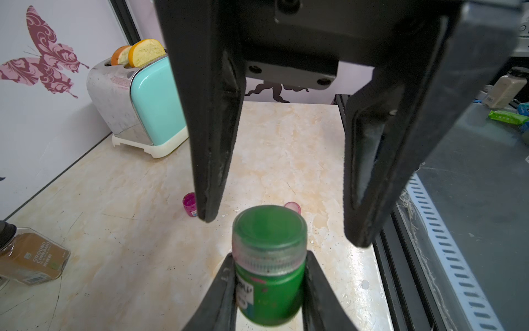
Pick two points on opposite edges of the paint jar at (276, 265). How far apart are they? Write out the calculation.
True span ≈ 2.8 cm
Edge pixels: (235, 265), (304, 265)
Span in pixels = 304 − 235 = 69 px
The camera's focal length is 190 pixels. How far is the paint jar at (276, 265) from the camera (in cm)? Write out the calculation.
Depth = focal length × true span / span in pixels = 190 × 2.8 / 69 = 7.7 cm
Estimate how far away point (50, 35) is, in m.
0.454
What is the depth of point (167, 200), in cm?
38.9
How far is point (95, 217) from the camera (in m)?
0.366
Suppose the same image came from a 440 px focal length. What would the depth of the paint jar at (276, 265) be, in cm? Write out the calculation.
Depth = focal length × true span / span in pixels = 440 × 2.8 / 69 = 17.9 cm
